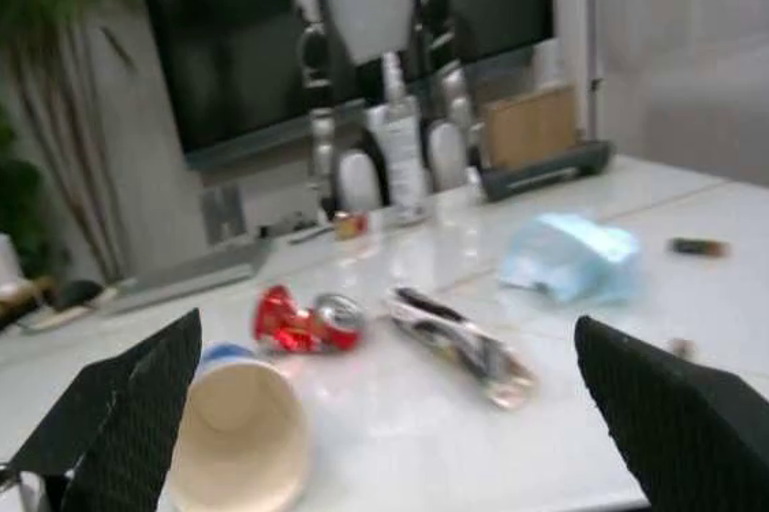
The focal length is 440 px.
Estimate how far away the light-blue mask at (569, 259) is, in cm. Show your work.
Physical size: about 12.2 cm
Endpoints: (511, 240), (637, 281)
Size in the image = sqrt((637 - 511)^2 + (281 - 240)^2) = 133 px
Depth = focal length * physical size / size in the image = 440 * 12.2 / 133 = 40.4 cm
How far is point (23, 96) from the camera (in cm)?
224.8
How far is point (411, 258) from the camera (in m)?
0.632
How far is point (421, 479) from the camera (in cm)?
27.4
